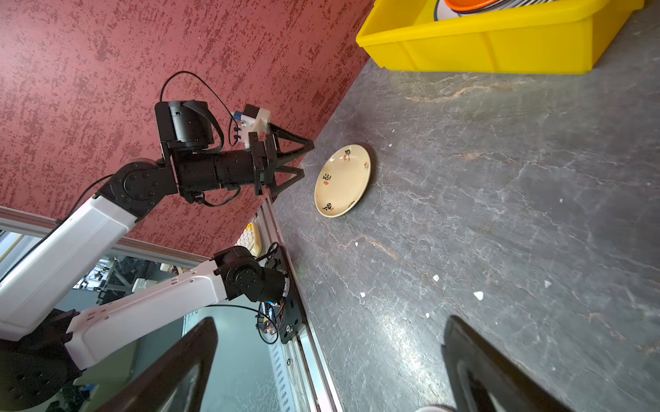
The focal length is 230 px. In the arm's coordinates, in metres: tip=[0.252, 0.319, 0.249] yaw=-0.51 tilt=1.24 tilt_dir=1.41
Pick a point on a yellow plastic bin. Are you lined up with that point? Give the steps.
Yellow plastic bin: pixel (548, 37)
Going straight down, the gripper lands at: (491, 358)
Error right in the picture ≈ 0.169 m
Error up in the picture ≈ 0.251 m
Picture right, in the arm's axes = (cos(yaw), sin(yaw)) = (cos(-0.51), sin(-0.51)) = (0.873, -0.488)
Picture up, in the arm's axes = (-sin(yaw), cos(yaw)) = (0.488, 0.873)
Move = error right × picture right + error up × picture up = 0.169 × (0.873, -0.488) + 0.251 × (0.488, 0.873) = (0.270, 0.137) m
Goal = tip + move = (0.252, 0.319) + (0.270, 0.137) = (0.522, 0.456) m
Length of the move = √(0.270² + 0.137²) = 0.303 m
Lined up (within 0.02 m)? 0.303 ≥ 0.02, so no
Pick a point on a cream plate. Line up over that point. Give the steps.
Cream plate: pixel (342, 181)
Going straight down, the gripper lands at: (491, 358)
Error right in the picture ≈ -0.162 m
Error up in the picture ≈ 0.305 m
Picture right, in the arm's axes = (cos(yaw), sin(yaw)) = (cos(-0.51), sin(-0.51)) = (0.873, -0.488)
Picture up, in the arm's axes = (-sin(yaw), cos(yaw)) = (0.488, 0.873)
Move = error right × picture right + error up × picture up = -0.162 × (0.873, -0.488) + 0.305 × (0.488, 0.873) = (0.007, 0.345) m
Goal = tip + move = (0.252, 0.319) + (0.007, 0.345) = (0.259, 0.664) m
Length of the move = √(0.007² + 0.345²) = 0.345 m
Already lined up (within 0.02 m)? 0.345 ≥ 0.02, so no
